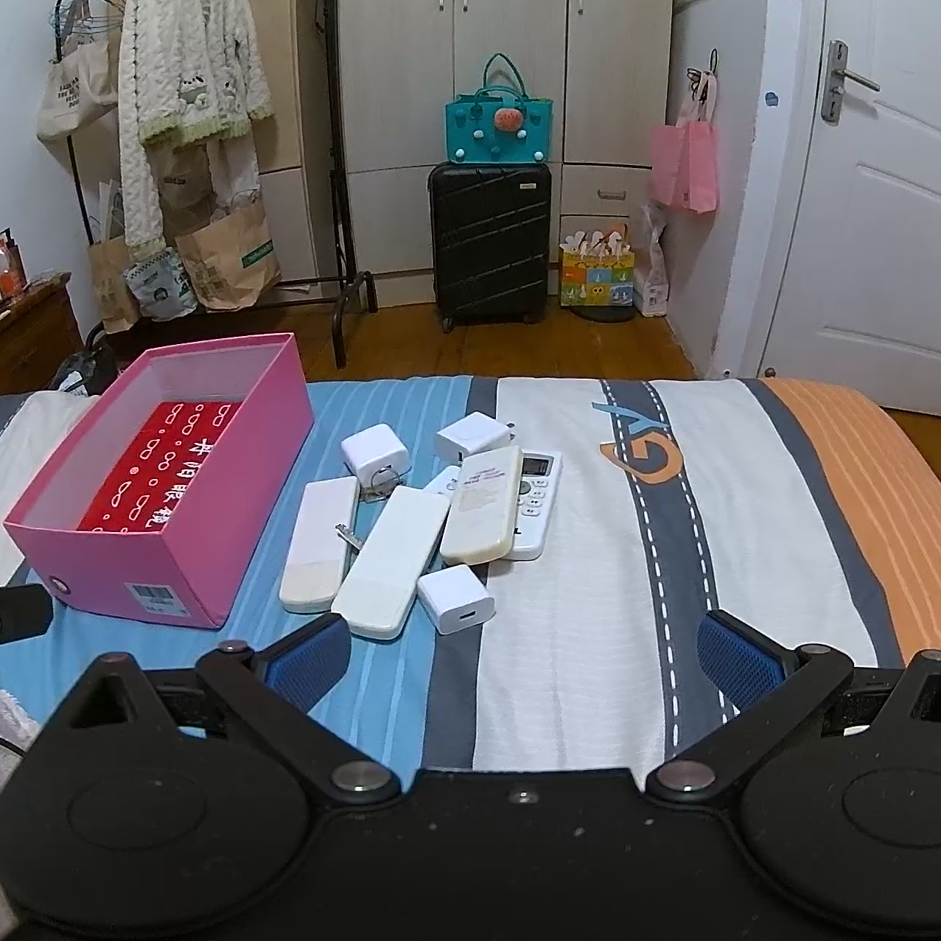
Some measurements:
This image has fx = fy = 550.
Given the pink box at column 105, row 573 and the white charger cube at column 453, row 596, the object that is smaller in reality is the white charger cube.
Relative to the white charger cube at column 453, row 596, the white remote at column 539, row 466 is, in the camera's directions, 60 mm to the right, 89 mm up and 118 mm forward.
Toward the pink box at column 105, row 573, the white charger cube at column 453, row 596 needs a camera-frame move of 265 mm to the left, 7 mm up and 33 mm back.
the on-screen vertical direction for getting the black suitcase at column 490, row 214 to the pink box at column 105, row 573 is down
